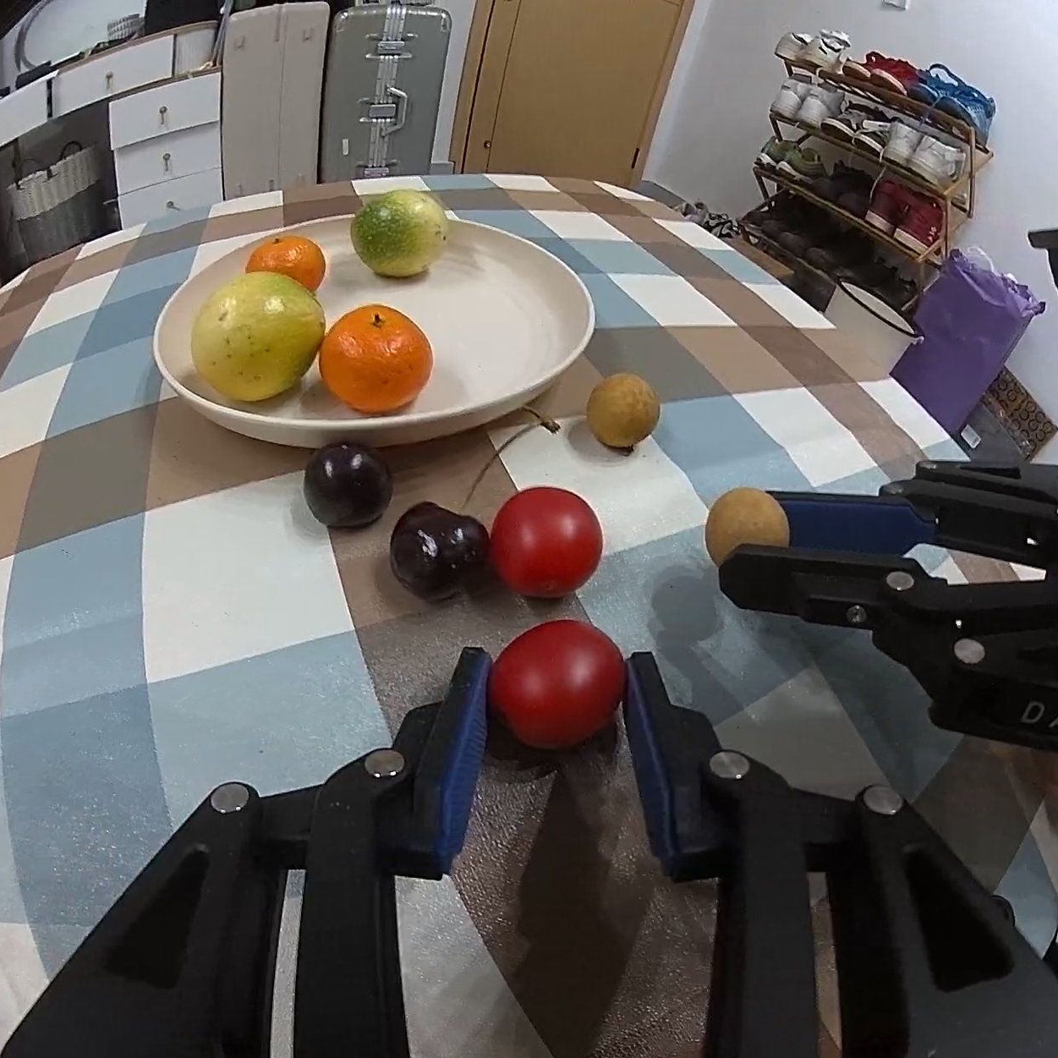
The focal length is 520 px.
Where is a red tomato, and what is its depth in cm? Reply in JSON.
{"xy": [556, 683], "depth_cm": 11.1}
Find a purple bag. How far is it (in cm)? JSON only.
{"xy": [969, 339], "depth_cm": 103.7}
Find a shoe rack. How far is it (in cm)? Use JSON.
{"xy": [876, 161], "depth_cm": 108.0}
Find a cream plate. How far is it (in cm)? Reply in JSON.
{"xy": [504, 314], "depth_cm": 26.7}
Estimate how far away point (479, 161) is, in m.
1.963
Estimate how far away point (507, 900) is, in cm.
11.1
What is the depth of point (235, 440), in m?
0.188
